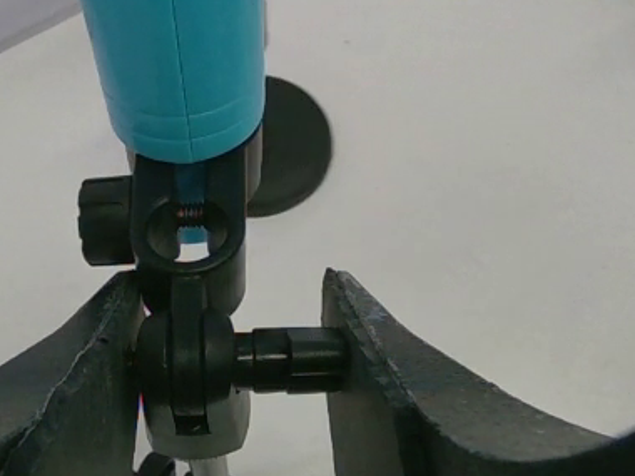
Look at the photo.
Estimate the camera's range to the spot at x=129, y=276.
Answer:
0.135m.
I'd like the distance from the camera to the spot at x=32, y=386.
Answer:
Depth: 0.084m.
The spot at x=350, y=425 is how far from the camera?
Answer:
Roughly 0.113m.
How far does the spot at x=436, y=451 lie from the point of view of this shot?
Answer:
0.066m, roughly.
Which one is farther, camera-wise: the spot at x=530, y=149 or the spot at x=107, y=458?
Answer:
The spot at x=530, y=149 is further away.
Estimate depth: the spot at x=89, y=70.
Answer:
It's 0.537m away.
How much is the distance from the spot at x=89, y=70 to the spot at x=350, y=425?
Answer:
approx 0.487m
